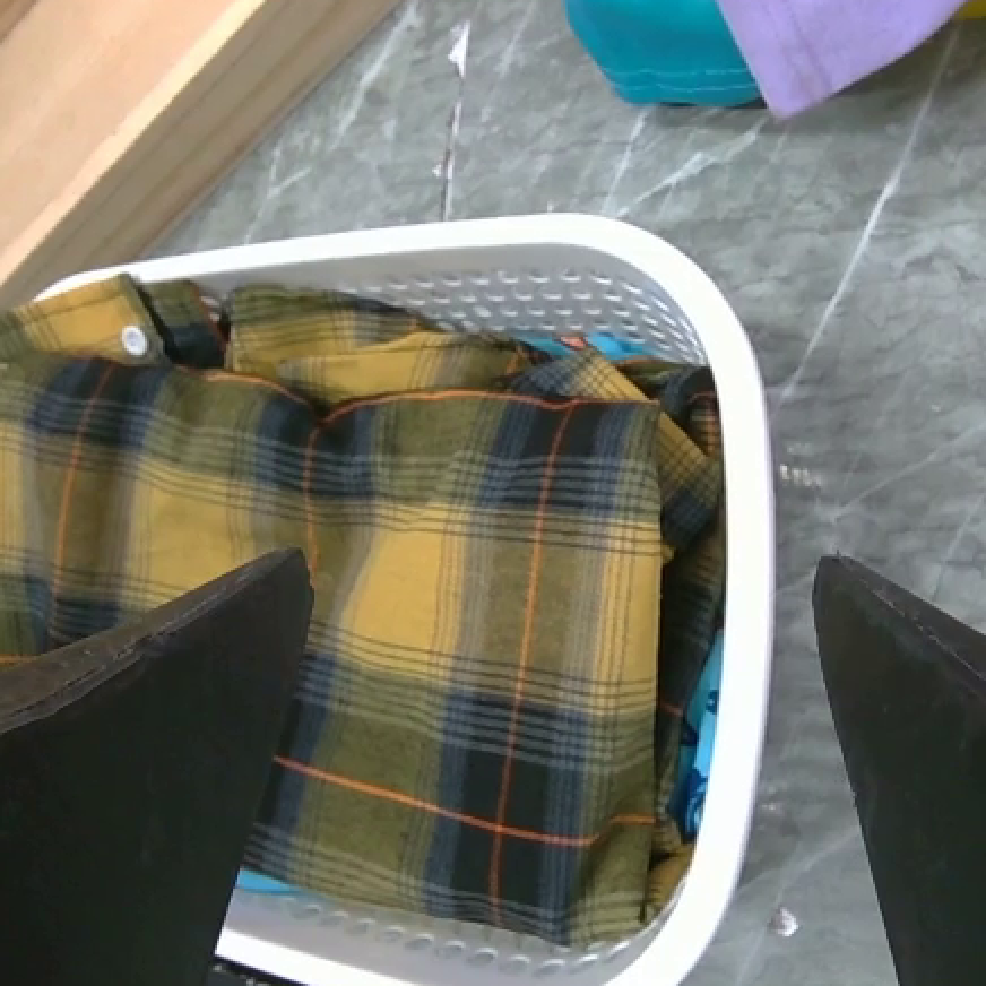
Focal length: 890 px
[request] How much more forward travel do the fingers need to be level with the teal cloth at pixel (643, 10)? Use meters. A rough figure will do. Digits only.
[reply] 0.23
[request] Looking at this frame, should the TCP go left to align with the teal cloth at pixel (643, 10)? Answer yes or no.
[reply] No.
